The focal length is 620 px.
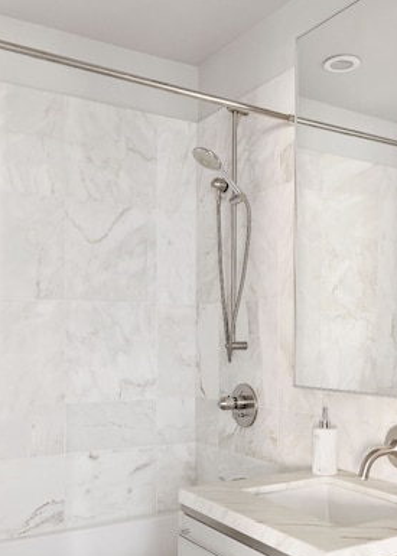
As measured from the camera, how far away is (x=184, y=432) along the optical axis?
2660 millimetres

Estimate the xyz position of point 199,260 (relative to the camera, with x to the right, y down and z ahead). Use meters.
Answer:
(0.01, -0.06, 2.75)

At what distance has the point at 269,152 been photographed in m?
2.30

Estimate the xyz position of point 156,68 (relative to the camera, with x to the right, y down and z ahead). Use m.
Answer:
(-0.18, -0.87, 2.77)

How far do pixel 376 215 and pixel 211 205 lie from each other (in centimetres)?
104

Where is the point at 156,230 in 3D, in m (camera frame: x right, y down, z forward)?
(-0.18, -0.19, 2.68)

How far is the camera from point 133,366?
2.56 m

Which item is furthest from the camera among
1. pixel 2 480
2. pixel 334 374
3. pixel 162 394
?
pixel 162 394

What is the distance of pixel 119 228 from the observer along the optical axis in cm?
258

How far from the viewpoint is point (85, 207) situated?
8.24 ft

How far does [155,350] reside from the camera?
2623 millimetres

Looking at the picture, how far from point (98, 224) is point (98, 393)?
0.68 meters

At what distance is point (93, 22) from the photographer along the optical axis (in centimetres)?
246

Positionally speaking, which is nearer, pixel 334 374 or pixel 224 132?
pixel 334 374

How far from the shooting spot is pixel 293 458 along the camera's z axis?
208 centimetres

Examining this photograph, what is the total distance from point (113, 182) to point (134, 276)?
386 mm

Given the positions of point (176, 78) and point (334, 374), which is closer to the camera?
point (334, 374)

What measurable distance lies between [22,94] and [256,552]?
186cm

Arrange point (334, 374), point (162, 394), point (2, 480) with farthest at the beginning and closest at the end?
point (162, 394), point (2, 480), point (334, 374)

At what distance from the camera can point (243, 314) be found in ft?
7.91

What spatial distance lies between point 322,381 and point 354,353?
0.58 ft

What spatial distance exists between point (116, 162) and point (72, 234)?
36 centimetres

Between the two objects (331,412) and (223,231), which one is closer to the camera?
(331,412)
